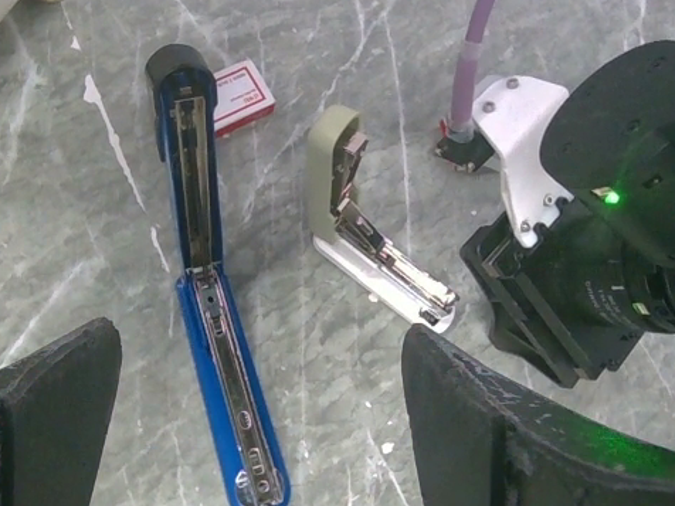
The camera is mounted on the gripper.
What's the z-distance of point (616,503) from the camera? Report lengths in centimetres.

5.6 centimeters

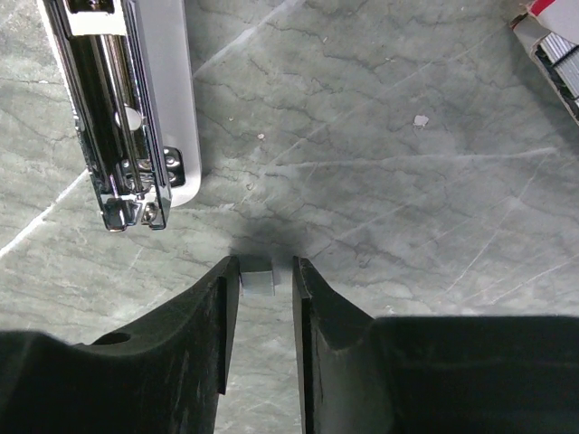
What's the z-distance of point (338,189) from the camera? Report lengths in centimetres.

13.2 centimeters

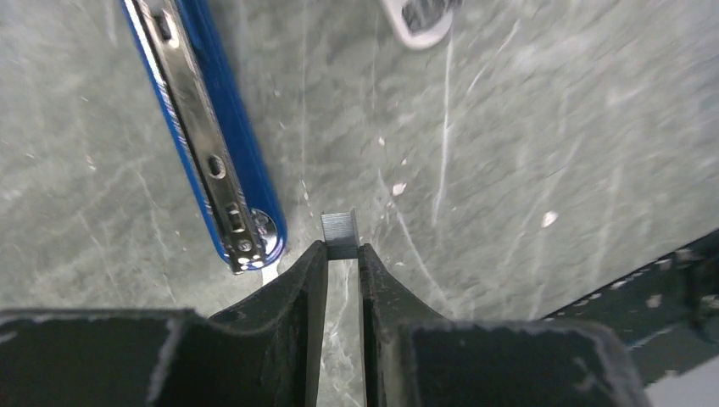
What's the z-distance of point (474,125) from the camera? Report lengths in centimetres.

20.6 centimeters

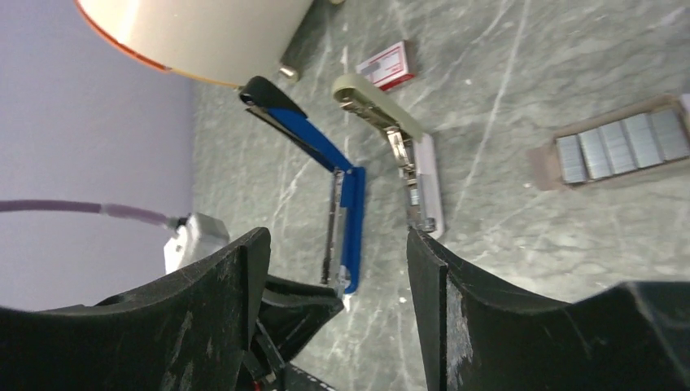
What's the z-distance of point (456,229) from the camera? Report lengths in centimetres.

33.0 centimeters

